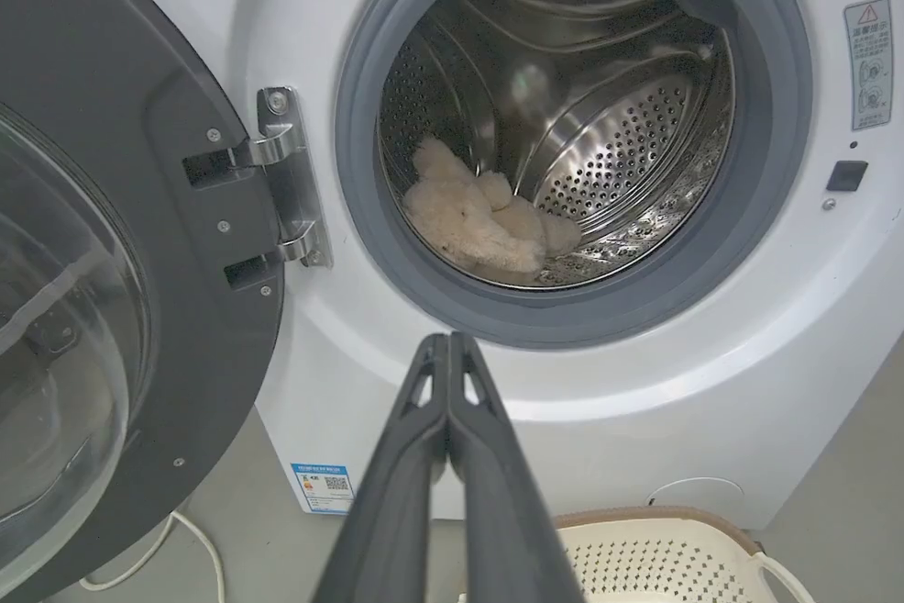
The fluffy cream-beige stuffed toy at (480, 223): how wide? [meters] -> 0.167 meters
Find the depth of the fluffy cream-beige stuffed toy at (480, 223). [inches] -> Around 19.3 inches.
